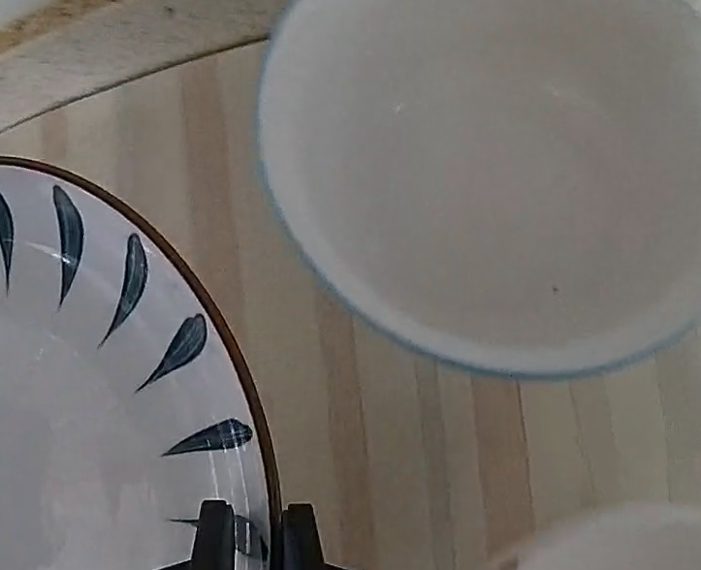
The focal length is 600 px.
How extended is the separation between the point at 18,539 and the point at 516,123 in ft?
0.63

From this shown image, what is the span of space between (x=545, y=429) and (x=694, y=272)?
68mm

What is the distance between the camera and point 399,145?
0.18 m

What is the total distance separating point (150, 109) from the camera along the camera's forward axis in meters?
0.20

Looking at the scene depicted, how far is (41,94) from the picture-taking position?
19.1 cm

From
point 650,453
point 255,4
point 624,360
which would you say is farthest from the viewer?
point 255,4

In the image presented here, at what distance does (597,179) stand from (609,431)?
7.5 cm

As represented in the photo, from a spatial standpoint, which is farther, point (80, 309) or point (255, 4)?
point (255, 4)

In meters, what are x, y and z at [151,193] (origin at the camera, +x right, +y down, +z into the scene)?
(-0.066, -0.032, 0.195)

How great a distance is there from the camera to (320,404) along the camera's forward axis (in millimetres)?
172

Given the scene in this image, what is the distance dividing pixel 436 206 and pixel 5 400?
136 mm

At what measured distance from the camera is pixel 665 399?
0.517ft

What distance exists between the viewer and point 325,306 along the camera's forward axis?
17.8 centimetres

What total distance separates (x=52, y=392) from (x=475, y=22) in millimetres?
166

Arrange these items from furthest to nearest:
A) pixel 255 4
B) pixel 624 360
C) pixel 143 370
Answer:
pixel 255 4 → pixel 143 370 → pixel 624 360

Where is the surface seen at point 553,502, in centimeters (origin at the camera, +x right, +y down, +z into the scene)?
(5.9, 5.9, 15.6)

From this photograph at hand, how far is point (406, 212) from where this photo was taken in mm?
180

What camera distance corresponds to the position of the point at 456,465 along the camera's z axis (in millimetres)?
163

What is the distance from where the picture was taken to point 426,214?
0.18 metres

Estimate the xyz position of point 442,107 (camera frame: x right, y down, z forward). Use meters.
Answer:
(0.030, -0.057, 0.185)

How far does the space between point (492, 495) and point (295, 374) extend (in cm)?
6.7

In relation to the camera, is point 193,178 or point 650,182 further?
point 193,178

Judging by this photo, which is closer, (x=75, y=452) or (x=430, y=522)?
(x=75, y=452)
